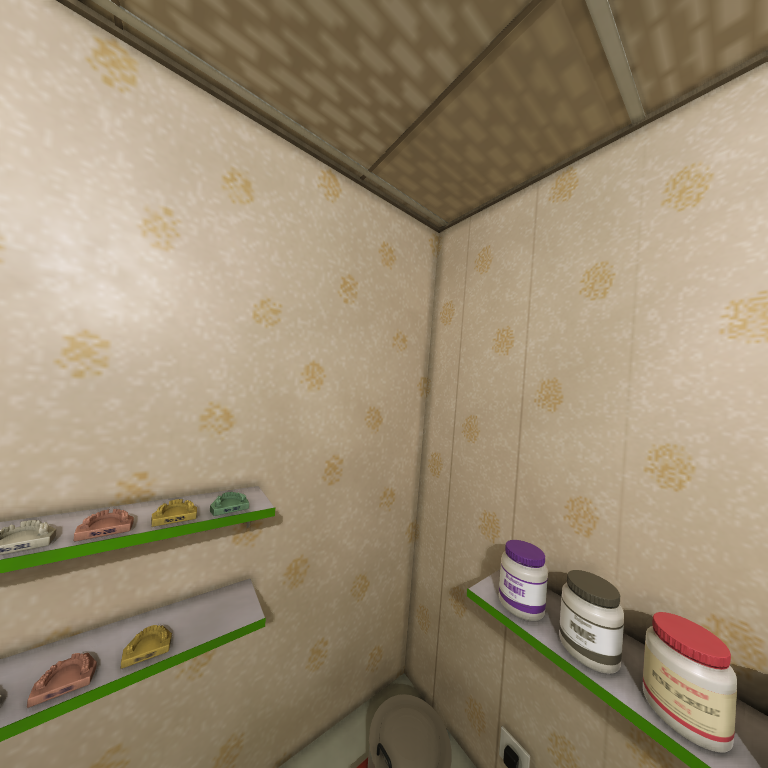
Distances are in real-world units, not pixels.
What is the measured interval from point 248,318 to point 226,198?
1.003 ft

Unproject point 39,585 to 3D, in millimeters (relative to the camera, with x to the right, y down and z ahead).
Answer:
(-680, 398, 544)

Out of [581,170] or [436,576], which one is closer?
[581,170]

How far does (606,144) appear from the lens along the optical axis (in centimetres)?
73.1

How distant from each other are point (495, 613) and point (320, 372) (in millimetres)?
792

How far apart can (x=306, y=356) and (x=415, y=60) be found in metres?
0.732

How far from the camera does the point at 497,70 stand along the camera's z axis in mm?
596

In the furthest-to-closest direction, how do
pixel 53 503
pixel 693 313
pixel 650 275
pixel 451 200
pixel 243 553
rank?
1. pixel 451 200
2. pixel 243 553
3. pixel 650 275
4. pixel 693 313
5. pixel 53 503

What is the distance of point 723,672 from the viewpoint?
430 millimetres

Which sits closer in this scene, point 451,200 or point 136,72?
point 136,72

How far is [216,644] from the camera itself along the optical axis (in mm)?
591

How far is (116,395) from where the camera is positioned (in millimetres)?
602

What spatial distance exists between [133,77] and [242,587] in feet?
4.048

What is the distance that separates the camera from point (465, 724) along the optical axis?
92.8cm

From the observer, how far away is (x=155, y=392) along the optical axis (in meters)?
0.641

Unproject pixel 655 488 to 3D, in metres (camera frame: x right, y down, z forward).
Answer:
(0.603, 0.232, 0.613)

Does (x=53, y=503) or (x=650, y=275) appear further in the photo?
(x=650, y=275)

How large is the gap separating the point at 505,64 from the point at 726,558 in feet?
3.575

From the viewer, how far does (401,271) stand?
107.8 centimetres

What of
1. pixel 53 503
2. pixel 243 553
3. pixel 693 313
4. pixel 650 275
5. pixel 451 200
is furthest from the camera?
pixel 451 200

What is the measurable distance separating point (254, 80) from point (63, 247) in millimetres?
568

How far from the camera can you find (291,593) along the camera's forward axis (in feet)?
2.808

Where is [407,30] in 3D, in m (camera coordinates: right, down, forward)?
(0.046, -0.695, 0.542)
